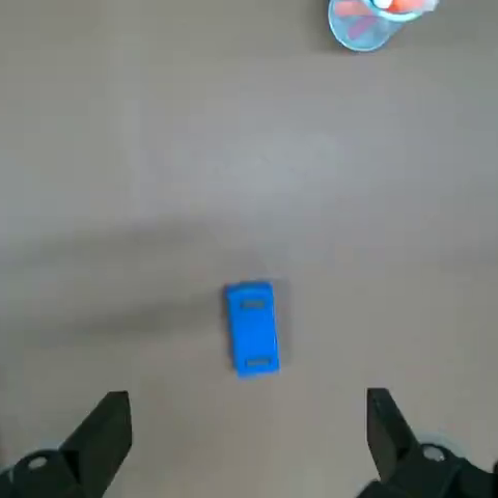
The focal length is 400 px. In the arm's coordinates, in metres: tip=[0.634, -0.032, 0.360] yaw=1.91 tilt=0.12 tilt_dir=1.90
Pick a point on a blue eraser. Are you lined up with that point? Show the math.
Blue eraser: at (250, 303)
Where the gripper would land: (235, 263)
Gap right in the picture ≈ 0.016 m
Gap up in the picture ≈ -0.044 m
Picture right, in the arm's axes = (cos(yaw), sin(yaw)) = (cos(1.91), sin(1.91)) = (-0.333, 0.943)
Picture up, in the arm's axes = (-sin(yaw), cos(yaw)) = (-0.943, -0.333)
Move = gap right × picture right + gap up × picture up = 0.016 × (-0.333, 0.943) + (-0.044) × (-0.943, -0.333) = (0.036, 0.030) m
New position = tip + move = (0.634, -0.032) + (0.036, 0.030) = (0.670, -0.002) m
Distance to move = √(0.036² + 0.030²) = 0.047 m
Lined up (within 0.02 m)? 0.047 ≥ 0.02, so no
